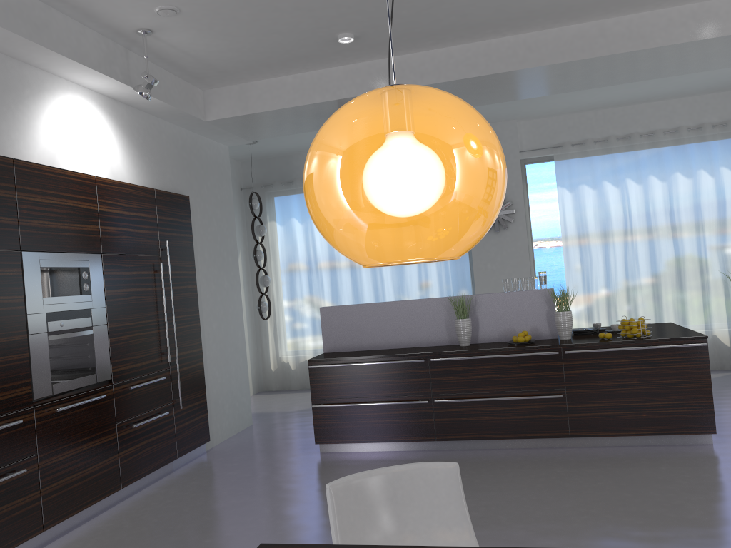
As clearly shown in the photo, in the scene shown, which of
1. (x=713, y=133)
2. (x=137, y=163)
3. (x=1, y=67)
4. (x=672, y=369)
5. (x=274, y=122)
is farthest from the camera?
(x=713, y=133)

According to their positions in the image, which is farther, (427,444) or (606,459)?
(427,444)

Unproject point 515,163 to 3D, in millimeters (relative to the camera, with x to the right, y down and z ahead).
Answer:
(2017, -1490, 8497)

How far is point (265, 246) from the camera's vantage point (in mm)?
9443

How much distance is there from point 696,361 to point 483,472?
6.17 ft

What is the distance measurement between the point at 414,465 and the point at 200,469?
3685 mm

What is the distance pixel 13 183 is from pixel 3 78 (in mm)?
704

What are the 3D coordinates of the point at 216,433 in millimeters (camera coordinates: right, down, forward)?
(-1509, 1618, 6418)

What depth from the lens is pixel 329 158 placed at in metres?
1.00

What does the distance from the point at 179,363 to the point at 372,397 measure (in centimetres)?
178

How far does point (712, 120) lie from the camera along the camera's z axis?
8.04 meters

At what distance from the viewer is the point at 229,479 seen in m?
5.15

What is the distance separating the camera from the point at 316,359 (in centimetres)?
568

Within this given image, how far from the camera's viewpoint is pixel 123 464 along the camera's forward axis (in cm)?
485

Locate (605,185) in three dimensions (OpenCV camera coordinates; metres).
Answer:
(3.15, -1.16, 8.33)

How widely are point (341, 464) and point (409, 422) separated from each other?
0.68m

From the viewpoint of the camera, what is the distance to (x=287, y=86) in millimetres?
5936

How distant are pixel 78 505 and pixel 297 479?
158cm

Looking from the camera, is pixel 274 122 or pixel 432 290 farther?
pixel 432 290

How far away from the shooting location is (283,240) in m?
9.36

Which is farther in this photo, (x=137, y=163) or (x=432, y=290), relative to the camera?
(x=432, y=290)

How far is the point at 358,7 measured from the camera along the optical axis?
461 cm

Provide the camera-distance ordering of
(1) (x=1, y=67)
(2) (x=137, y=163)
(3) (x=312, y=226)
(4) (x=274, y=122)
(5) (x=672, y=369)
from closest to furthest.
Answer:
(1) (x=1, y=67)
(5) (x=672, y=369)
(2) (x=137, y=163)
(4) (x=274, y=122)
(3) (x=312, y=226)
